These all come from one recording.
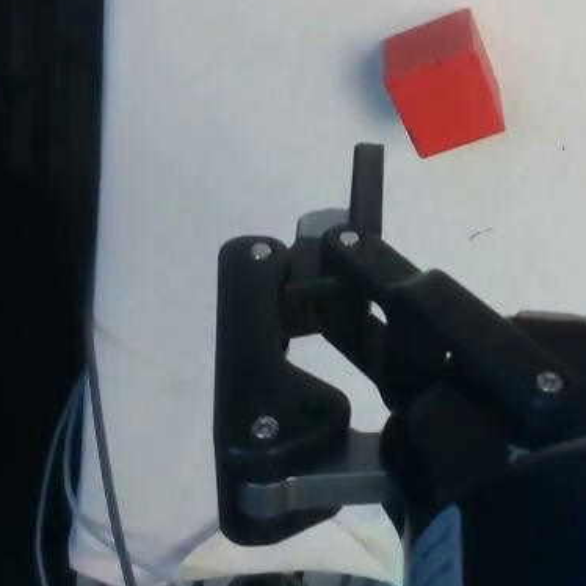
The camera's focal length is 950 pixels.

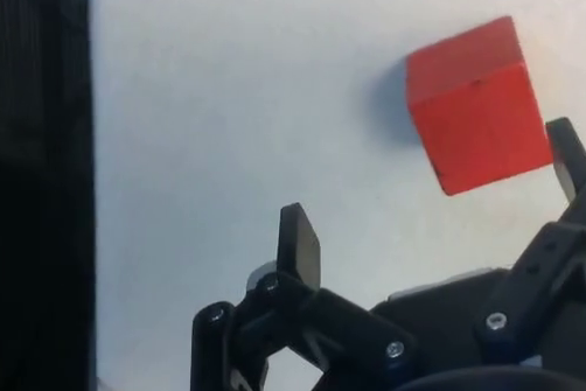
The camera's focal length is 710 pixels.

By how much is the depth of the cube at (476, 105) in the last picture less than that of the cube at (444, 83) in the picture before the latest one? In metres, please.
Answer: 0.189 m
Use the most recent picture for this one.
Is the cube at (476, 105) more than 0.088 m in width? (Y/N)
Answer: N
